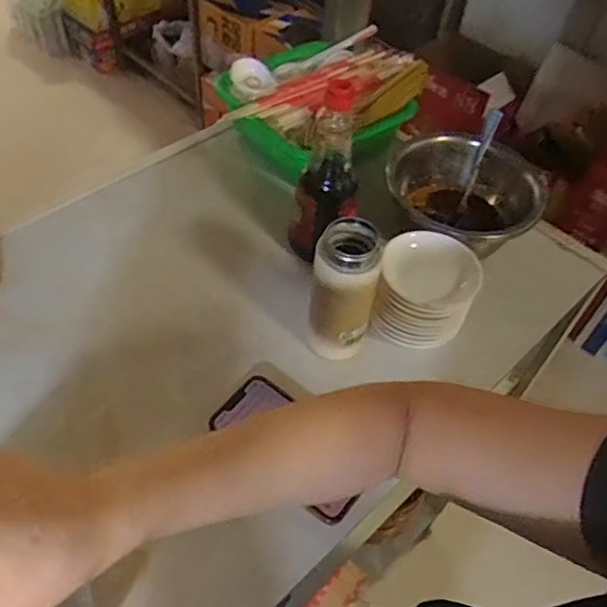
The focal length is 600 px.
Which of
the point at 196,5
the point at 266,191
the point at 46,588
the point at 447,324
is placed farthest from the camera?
the point at 196,5

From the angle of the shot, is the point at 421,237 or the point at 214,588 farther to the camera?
the point at 421,237

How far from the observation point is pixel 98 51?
2.252m

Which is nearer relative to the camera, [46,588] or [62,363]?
[46,588]

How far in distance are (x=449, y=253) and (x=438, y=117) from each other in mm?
1070

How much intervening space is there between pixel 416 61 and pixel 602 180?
33.59 inches

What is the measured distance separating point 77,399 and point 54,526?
1.037 ft

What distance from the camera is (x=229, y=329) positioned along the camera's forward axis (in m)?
0.629

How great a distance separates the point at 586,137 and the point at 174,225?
1.179m

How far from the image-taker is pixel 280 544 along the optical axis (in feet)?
1.605

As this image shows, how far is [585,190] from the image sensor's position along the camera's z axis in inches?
55.37

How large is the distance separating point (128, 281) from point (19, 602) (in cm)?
41.1

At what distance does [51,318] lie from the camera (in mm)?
612

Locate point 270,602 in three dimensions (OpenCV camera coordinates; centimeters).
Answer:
(-2.6, 23.3, 47.1)

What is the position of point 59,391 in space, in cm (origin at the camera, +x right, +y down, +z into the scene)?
(-23.3, 8.5, 57.8)

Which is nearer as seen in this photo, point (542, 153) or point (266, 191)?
point (266, 191)

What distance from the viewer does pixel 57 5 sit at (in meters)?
2.216

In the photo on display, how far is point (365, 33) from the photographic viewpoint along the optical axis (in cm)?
80.5

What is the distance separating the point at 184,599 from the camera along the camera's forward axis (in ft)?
1.510

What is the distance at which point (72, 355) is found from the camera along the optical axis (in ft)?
1.957

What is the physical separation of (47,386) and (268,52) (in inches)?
61.37

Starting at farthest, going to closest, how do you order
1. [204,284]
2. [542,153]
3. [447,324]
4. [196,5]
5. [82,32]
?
[82,32] → [196,5] → [542,153] → [204,284] → [447,324]

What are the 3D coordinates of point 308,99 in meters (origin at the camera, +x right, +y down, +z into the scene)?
(0.007, -0.250, 0.739)
